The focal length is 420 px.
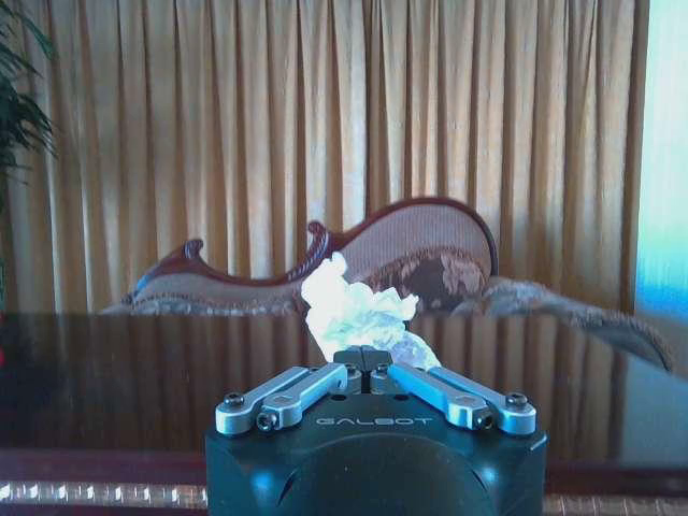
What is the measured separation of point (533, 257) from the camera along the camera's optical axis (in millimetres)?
2454

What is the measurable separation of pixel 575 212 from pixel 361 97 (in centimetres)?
139.6

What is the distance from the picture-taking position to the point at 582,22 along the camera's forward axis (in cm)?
233.0

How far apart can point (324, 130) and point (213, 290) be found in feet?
3.668

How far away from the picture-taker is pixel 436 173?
7.963 ft

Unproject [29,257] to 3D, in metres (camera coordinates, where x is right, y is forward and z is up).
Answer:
(-1.874, 2.525, 0.019)

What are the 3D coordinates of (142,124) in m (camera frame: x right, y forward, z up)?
(-1.146, 2.439, 0.797)

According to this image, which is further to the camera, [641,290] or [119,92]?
[119,92]

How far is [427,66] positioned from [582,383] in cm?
232.0

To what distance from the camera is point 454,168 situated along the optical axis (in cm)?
243.0

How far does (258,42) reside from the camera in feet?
7.766

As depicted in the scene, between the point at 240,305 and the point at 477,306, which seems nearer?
the point at 477,306

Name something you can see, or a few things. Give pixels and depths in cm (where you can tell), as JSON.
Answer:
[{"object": "tabletop", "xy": [128, 367], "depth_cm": 47.6}, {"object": "wad", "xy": [355, 315]}]

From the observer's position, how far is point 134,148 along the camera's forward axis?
2.455m

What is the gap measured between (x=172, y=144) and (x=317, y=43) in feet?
3.325

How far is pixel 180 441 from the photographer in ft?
1.063

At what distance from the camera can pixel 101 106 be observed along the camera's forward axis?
243.6 cm

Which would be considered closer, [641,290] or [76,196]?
[641,290]
